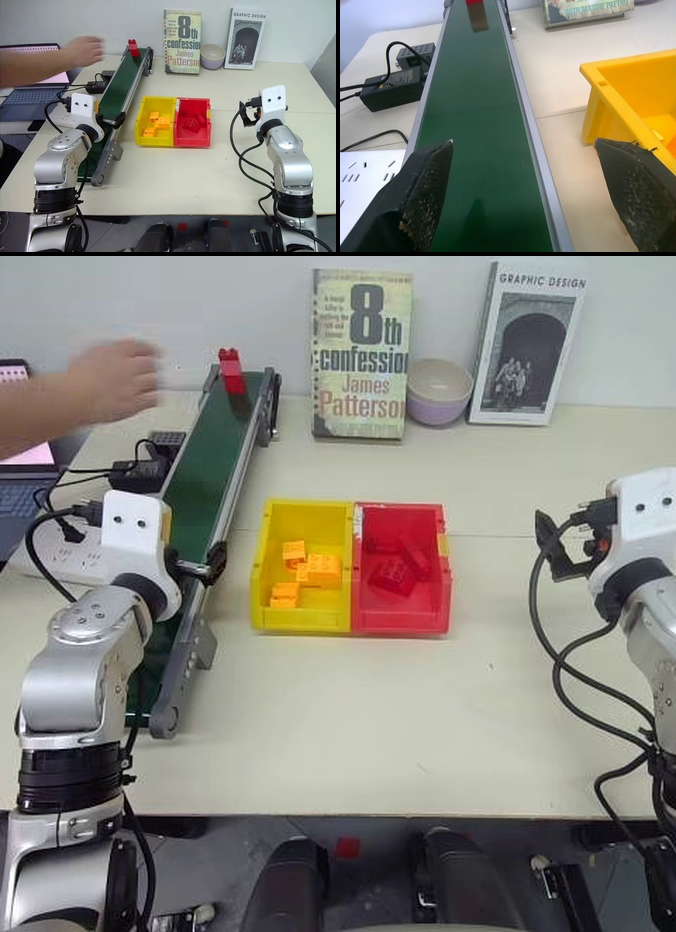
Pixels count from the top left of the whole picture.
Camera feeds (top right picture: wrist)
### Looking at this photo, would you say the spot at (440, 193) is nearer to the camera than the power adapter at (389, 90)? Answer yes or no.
Yes

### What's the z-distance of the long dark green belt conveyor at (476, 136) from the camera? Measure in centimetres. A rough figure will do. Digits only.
16

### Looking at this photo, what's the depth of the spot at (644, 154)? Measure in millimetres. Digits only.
72

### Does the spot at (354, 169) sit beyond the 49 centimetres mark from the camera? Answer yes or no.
No

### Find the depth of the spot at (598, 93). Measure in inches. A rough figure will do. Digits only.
6

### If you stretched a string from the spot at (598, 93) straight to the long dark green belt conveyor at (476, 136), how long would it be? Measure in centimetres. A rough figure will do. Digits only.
10

